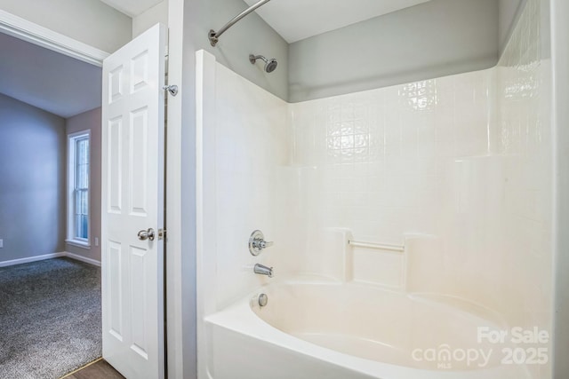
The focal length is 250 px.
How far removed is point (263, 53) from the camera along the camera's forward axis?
1947 mm

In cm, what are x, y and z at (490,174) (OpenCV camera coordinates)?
(122, -9, 150)

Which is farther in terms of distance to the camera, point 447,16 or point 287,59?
point 287,59

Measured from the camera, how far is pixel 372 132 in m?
1.89

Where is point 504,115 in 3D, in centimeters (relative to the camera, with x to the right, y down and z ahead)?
(121, -40, 140)

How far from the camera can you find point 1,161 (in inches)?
155

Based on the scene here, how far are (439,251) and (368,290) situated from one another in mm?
541

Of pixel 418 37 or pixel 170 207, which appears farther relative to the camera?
pixel 418 37

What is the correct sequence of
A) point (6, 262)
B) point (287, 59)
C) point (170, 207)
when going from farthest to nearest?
point (6, 262) > point (287, 59) > point (170, 207)

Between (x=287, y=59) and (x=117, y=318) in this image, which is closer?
(x=117, y=318)

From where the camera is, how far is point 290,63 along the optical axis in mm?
2238

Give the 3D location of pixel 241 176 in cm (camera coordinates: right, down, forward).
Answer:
(-29, -9, 169)

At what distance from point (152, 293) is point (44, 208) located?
456cm

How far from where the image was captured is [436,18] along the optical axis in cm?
171

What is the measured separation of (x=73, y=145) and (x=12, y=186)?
41.5 inches

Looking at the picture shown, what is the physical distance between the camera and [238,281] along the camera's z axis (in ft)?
5.35

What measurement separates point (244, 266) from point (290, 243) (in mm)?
570

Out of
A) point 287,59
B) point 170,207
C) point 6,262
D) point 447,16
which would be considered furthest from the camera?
point 6,262

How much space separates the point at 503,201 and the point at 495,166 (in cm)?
20

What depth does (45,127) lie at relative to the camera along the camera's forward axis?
4.37 m

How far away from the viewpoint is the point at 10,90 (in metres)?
3.81

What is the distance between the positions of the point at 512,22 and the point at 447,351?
1.77 m

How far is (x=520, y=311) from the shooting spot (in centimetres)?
112
